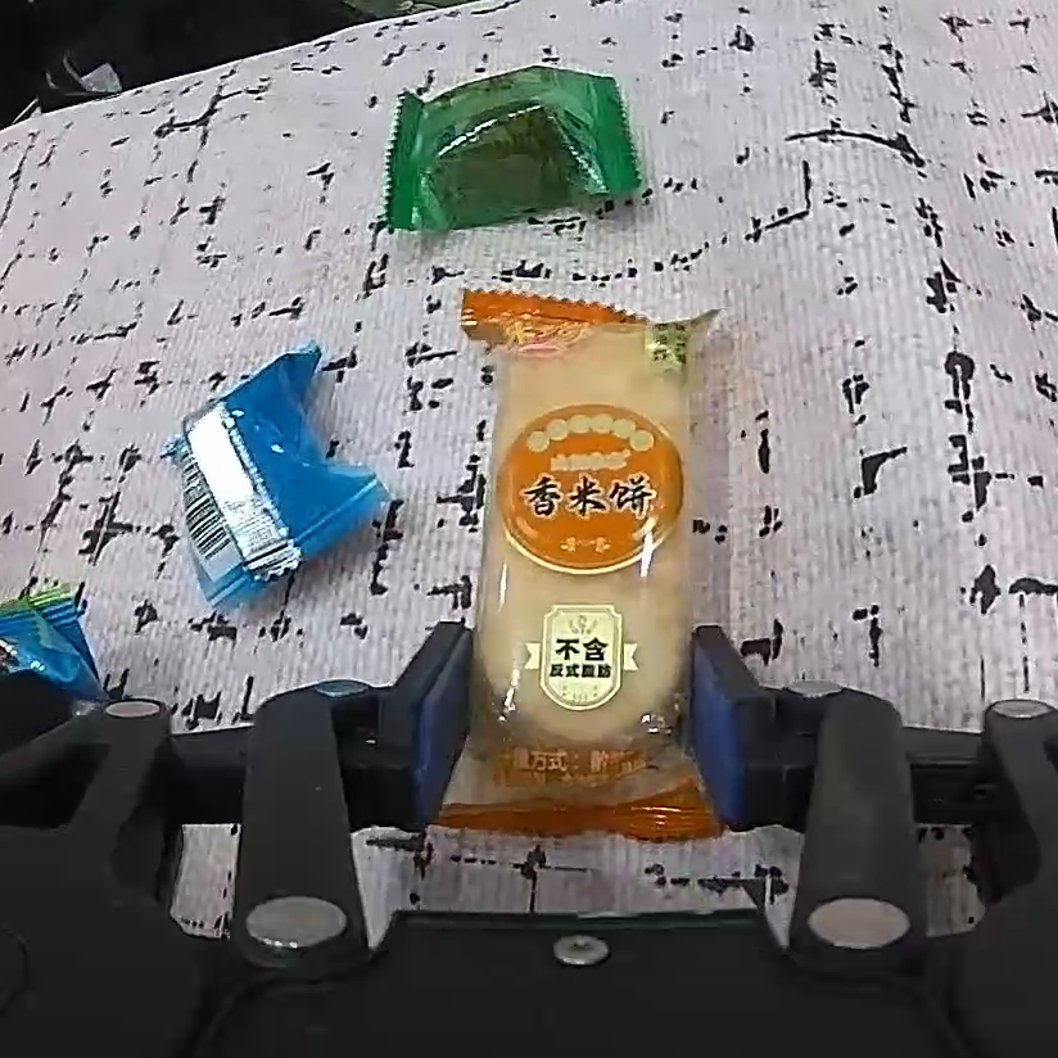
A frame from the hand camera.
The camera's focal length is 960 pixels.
Query: How long would the green packet at (528, 140) be if I held it up to a ruler in cm? Return JSON.
Result: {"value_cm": 6.1}
